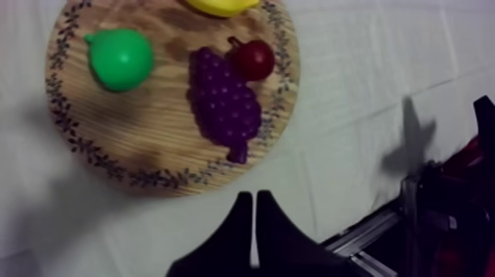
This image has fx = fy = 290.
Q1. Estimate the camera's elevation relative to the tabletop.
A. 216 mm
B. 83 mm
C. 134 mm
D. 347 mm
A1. D

